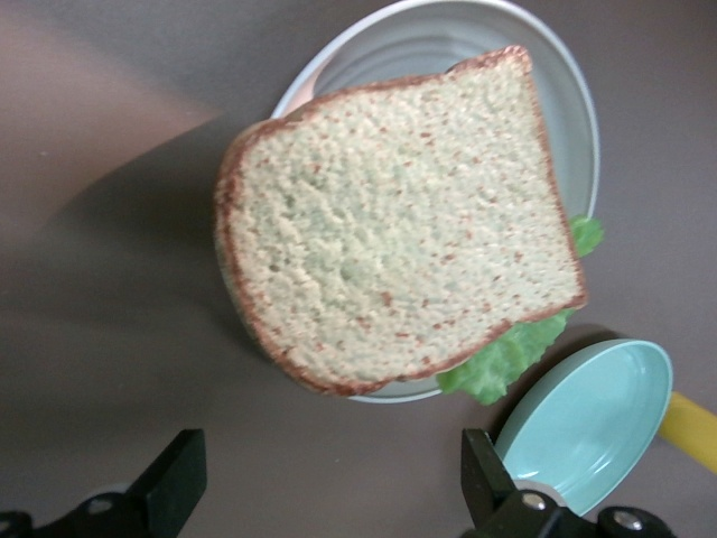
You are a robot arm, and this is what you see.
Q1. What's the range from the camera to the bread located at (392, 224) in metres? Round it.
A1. 0.15

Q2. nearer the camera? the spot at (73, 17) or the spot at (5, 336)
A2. spot at (73, 17)

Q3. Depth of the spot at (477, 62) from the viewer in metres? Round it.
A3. 0.14

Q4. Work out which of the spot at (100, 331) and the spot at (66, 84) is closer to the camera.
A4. spot at (66, 84)

